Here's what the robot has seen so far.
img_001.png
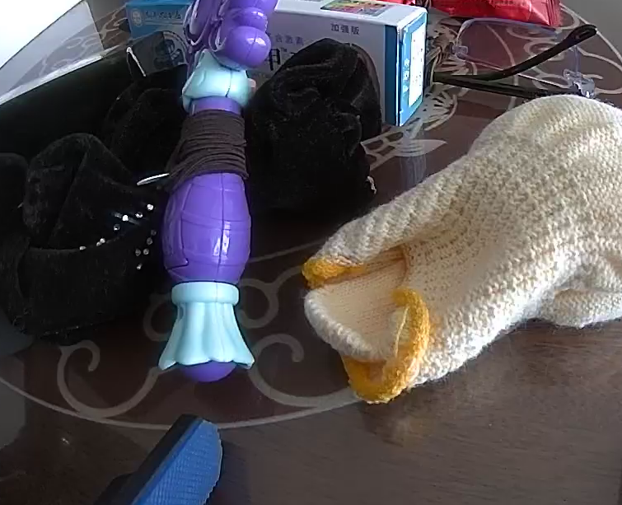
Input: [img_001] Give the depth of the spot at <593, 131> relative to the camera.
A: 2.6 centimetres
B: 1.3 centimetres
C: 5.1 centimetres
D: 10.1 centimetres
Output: D
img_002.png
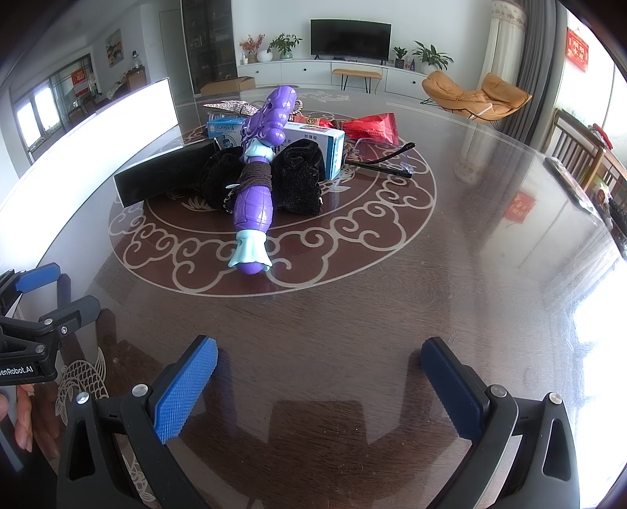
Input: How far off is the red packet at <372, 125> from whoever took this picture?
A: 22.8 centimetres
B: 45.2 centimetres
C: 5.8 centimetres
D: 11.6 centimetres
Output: A
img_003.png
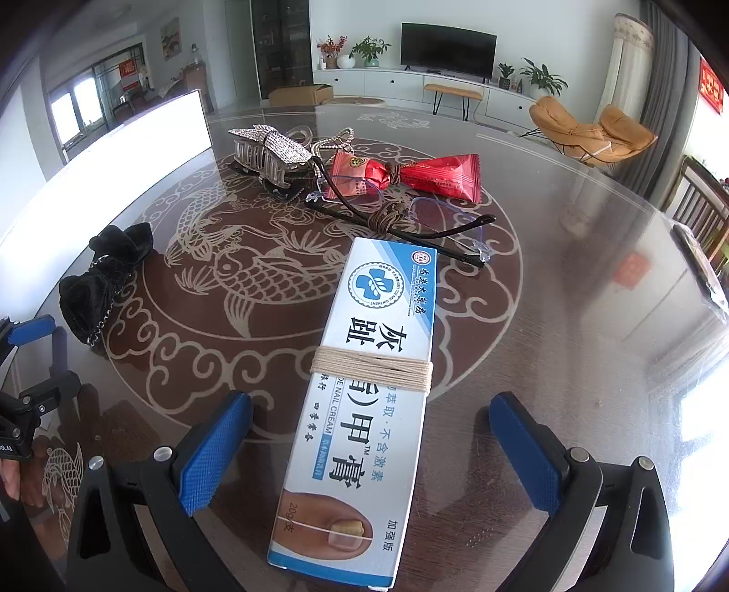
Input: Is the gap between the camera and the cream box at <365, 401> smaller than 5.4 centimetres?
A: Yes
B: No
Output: B
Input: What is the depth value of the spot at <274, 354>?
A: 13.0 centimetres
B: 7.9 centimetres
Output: A
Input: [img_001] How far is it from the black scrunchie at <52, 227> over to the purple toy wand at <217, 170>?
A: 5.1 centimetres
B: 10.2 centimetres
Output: A
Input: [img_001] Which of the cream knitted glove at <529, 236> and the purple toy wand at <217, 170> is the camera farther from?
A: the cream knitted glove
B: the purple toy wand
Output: B
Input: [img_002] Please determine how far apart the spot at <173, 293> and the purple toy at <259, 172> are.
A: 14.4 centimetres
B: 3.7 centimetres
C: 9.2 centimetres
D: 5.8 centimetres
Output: C
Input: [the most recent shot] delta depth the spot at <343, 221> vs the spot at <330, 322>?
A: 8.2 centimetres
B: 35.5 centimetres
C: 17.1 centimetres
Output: A
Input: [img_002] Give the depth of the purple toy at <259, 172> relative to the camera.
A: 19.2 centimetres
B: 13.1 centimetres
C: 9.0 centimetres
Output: B
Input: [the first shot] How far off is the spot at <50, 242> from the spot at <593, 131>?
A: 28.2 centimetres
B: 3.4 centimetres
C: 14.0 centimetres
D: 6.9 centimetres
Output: C
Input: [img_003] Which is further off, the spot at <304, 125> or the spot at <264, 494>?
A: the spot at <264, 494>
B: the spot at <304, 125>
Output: B
